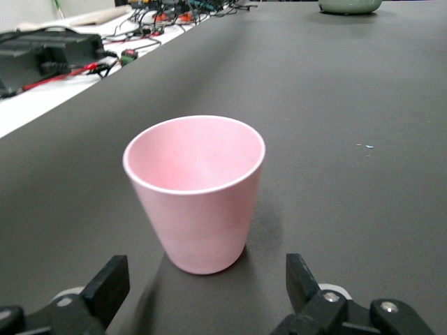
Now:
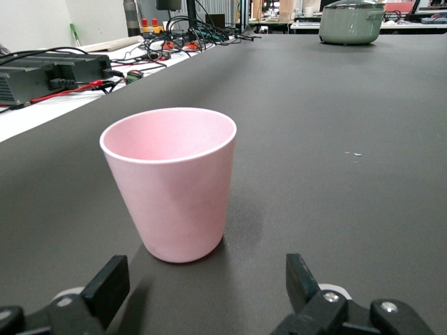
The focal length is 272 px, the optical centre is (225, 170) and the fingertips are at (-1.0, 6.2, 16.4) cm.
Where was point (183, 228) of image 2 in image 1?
[211, 246]
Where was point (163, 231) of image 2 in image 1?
[192, 249]
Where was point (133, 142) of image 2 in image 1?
[155, 158]
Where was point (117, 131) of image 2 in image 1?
[138, 148]
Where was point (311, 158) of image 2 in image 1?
[323, 151]
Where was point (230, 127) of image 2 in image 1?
[258, 143]
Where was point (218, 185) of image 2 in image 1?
[246, 206]
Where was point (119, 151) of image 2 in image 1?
[143, 173]
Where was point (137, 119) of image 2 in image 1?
[156, 132]
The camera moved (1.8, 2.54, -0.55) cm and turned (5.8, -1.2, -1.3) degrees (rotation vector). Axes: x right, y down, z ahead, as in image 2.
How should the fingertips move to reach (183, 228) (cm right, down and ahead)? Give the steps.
Same point in image 1: (211, 246)
Lens distortion: small
Corrected for the turn = (211, 246) rotated by (-5.8, 1.2, 1.3) degrees = (214, 276)
Disparity in y = 276 - 228 = 48 px
Pixels from centre = 276 - 170 = 106 px
Depth = (focal length * move down - pixels from centre * move ahead) / disparity = (272 * 2.54 - 106 * (-0.55)) / 48 = (690.88 - (-58.3)) / 48 = 749.18 / 48 = 15.6 cm
Right of the camera = (x - centre x) * depth / focal length = (183 - 225) * 15.6 / 272 = -2.4 cm
Down from the camera = (y - centre y) * depth / focal length = (228 - 170) * 15.6 / 272 = 3.3 cm
Offset = (right, down, depth) - fingertips = (-2.4, 3.3, 15.6) - (-1.0, 6.2, 16.4) = (-1.4, -2.9, -0.8) cm
Between the fingers? no
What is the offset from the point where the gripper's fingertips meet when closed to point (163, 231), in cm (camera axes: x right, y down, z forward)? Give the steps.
Same point in image 1: (192, 249)
Lens distortion: small
Corrected for the turn = (192, 249) rotated by (-5.8, 1.2, 1.3) degrees = (195, 279)
Disparity in y = 279 - 231 = 48 px
Pixels from centre = 279 - 170 = 109 px
Depth = (focal length * move down - pixels from centre * move ahead) / disparity = (272 * 2.54 - 109 * (-0.55)) / 48 = (690.88 - (-59.95)) / 48 = 750.83 / 48 = 15.6 cm
Right of the camera = (x - centre x) * depth / focal length = (163 - 225) * 15.6 / 272 = -3.6 cm
Down from the camera = (y - centre y) * depth / focal length = (231 - 170) * 15.6 / 272 = 3.5 cm
Offset = (right, down, depth) - fingertips = (-3.6, 3.5, 15.6) - (-1.0, 6.2, 16.4) = (-2.6, -2.7, -0.8) cm
Between the fingers? no
